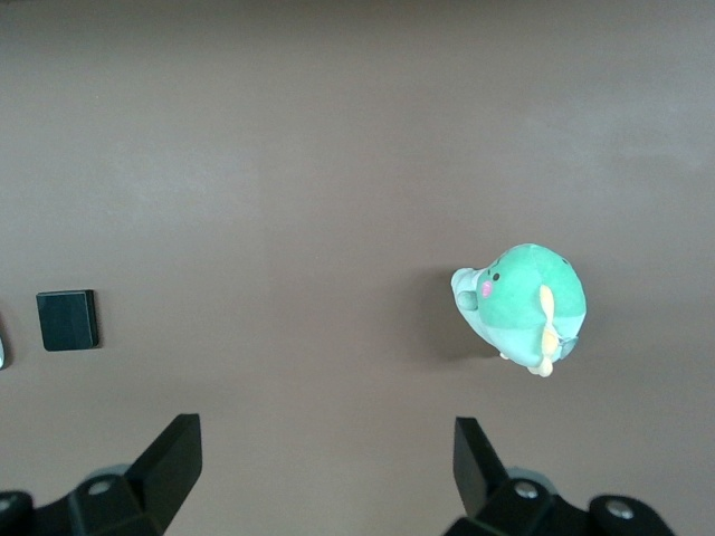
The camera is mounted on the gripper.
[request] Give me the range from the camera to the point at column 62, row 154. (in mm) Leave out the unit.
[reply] 594
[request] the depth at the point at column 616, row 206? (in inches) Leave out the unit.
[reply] 22.4
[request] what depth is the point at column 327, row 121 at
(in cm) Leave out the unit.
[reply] 57.3
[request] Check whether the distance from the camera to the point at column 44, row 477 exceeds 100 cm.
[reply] nope
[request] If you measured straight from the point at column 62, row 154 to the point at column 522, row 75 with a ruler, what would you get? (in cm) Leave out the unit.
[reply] 63.1
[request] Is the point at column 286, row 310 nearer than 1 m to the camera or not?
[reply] yep
